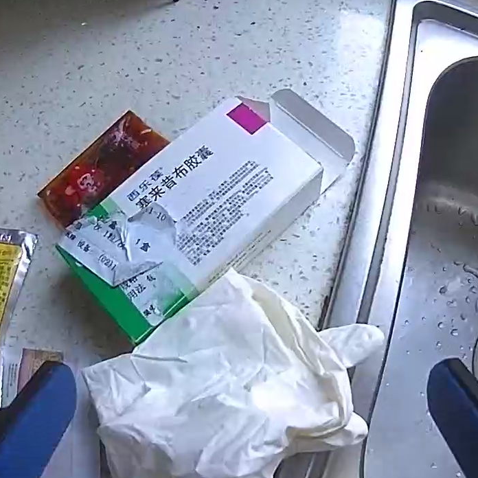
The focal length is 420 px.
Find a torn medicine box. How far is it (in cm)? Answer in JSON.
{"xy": [209, 202], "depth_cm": 17.2}
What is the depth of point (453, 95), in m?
0.278
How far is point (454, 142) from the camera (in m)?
0.325
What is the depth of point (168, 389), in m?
0.139
